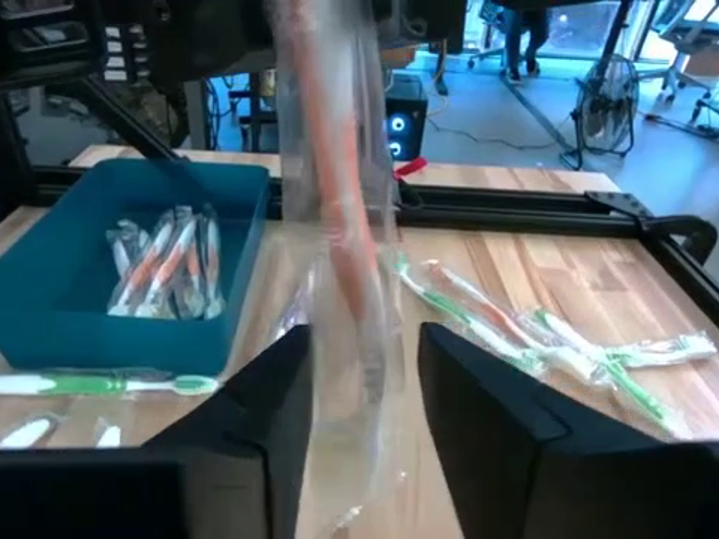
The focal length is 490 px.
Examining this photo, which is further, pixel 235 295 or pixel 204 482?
pixel 235 295

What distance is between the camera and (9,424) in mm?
311

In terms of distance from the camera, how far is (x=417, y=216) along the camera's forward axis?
0.561 meters

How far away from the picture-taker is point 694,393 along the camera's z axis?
0.391 m

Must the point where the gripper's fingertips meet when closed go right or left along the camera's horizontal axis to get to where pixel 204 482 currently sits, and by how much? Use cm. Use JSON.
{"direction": "left", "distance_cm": 1.6}

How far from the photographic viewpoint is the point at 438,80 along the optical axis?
351.6 cm

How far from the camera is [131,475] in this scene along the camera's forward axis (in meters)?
0.034

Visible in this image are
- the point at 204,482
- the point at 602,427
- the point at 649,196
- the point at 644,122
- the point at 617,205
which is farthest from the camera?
the point at 644,122

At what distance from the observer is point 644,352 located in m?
0.417

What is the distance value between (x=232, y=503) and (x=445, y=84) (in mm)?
4082

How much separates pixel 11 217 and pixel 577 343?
585 mm

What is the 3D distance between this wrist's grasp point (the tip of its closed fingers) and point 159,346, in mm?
267

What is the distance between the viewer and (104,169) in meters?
0.495

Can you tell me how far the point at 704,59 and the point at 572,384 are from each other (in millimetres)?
4293

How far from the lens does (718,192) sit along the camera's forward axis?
2.764 metres

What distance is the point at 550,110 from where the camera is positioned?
336.0 cm

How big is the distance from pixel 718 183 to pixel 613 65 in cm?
90.5

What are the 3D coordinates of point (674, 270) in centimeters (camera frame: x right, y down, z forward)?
(32.6, 0.1, 52.2)

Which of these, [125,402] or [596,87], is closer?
[125,402]

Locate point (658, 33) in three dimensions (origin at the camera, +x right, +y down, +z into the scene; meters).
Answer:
(2.158, -1.709, 3.622)

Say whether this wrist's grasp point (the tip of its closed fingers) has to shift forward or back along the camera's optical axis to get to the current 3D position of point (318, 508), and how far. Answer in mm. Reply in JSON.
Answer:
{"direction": "forward", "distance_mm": 179}

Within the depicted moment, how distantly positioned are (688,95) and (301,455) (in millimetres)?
4715

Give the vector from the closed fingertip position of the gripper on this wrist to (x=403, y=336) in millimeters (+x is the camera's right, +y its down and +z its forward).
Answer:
(33, 38, 305)

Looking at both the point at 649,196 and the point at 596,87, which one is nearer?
the point at 649,196

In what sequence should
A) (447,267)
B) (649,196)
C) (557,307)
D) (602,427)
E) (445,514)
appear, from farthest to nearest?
(649,196) → (447,267) → (557,307) → (445,514) → (602,427)

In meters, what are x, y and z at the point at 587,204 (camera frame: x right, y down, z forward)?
(0.274, -0.079, 0.602)

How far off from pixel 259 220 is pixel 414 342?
0.196 metres
